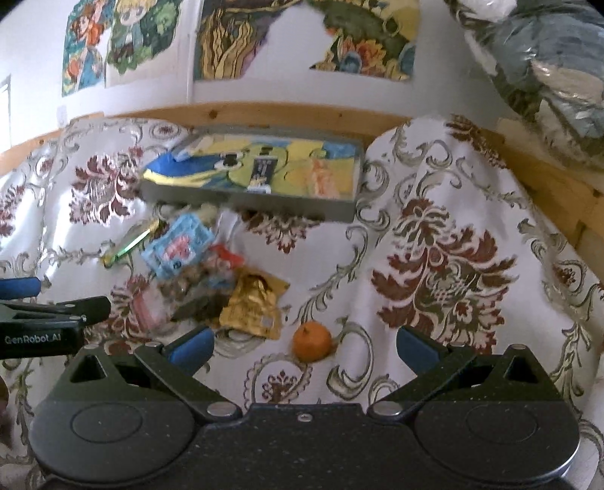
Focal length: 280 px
the orange at (311, 346) width = 3.5 centimetres.
the orange at (311, 346) depth = 24.1 centimetres.
the soft floral cloth at (447, 250) depth (from camera) = 26.4 centimetres.
